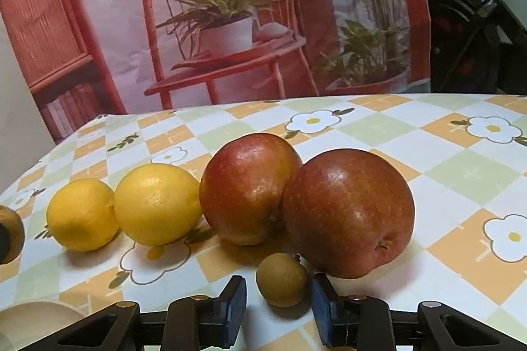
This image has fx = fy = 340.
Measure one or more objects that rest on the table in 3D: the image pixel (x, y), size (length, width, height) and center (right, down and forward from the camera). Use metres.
small olive green fruit: [281, 280]; [0.023, 0.021, 0.023]; [0.010, 0.054, 0.160] m

